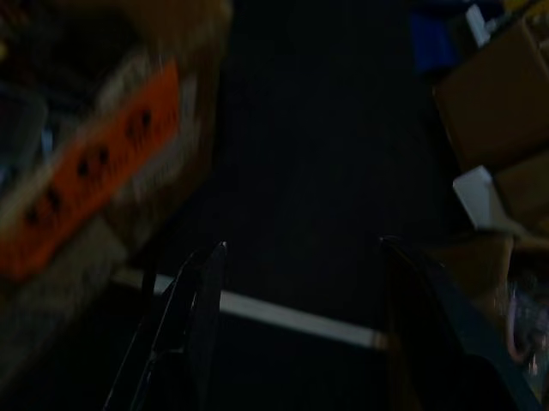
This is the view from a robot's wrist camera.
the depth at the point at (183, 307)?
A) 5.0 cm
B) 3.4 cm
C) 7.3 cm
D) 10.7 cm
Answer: C)
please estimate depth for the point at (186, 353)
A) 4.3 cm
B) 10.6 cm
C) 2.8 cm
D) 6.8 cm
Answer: D)
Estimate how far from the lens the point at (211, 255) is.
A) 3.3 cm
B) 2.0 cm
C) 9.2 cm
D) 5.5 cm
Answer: C)
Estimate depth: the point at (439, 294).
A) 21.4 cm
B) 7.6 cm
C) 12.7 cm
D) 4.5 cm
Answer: B)
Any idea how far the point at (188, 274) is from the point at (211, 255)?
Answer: 1.0 cm
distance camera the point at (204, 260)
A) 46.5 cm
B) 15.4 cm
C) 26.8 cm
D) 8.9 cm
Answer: D)
